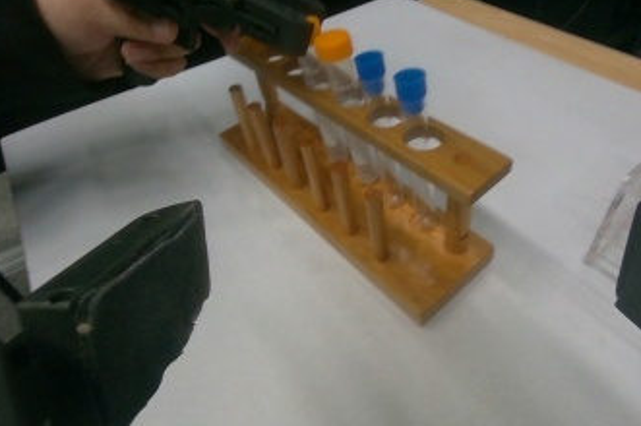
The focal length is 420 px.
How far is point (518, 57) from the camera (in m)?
0.453
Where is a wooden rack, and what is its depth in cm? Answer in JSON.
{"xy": [419, 262], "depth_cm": 25.7}
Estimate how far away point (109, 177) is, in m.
0.361
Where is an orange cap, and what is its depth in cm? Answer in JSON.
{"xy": [332, 43], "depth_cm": 23.1}
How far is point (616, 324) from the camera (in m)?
0.236
